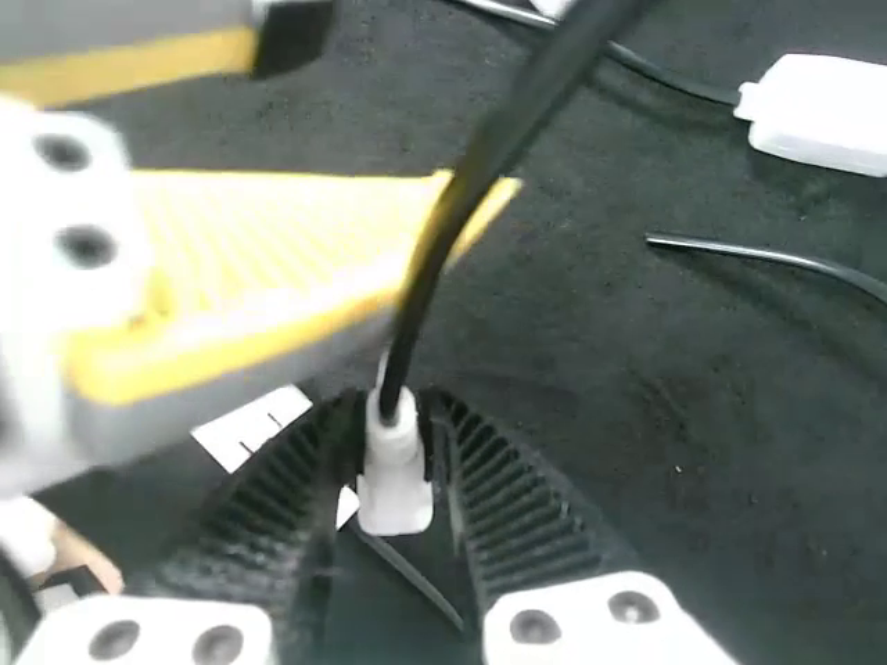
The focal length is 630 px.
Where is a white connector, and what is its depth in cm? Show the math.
Position in the image: (395, 495)
Edges: (363, 462), (424, 462)
Apparent size = 424 - 363 = 61 px
Actual size ~ 1.2 cm
Depth = focal length * actual size / apparent size = 630 * 1.2 / 61 = 12.4 cm
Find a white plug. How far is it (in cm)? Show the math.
Position in the image: (818, 107)
Edges: (807, 162), (825, 56)
Apparent size = sqrt((825 - 807)**2 + (162 - 56)**2) = 108 px
Actual size ~ 3.4 cm
Depth = focal length * actual size / apparent size = 630 * 3.4 / 108 = 19.8 cm
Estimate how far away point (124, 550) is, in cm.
20.5
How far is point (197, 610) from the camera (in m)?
0.076
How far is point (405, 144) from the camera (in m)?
0.224
